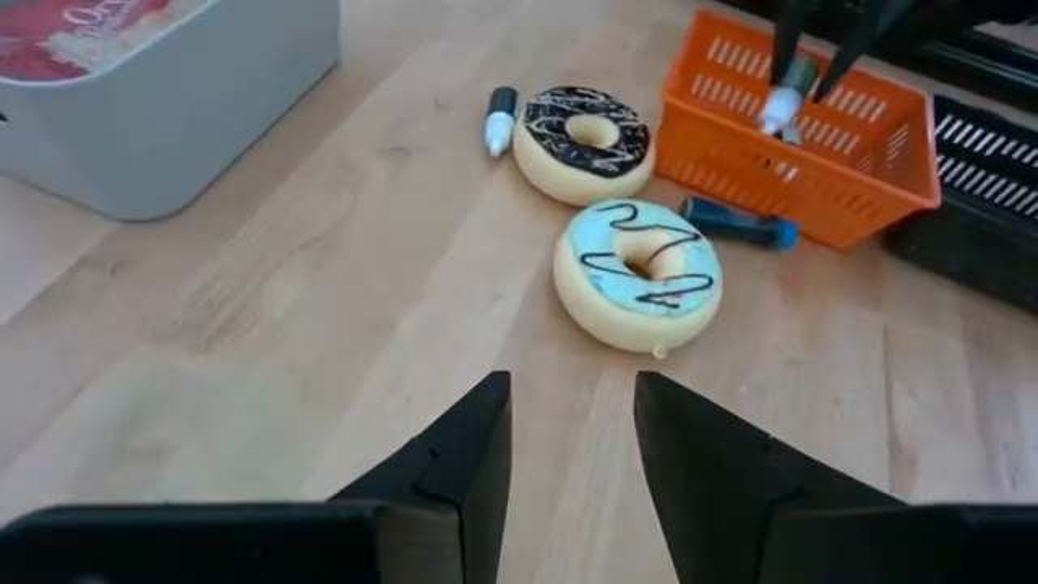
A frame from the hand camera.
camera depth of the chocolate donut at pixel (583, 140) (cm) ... 30.9
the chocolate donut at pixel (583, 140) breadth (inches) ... 3.0
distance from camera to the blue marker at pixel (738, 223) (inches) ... 11.6
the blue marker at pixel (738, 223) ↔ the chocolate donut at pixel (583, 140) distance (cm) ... 10.1
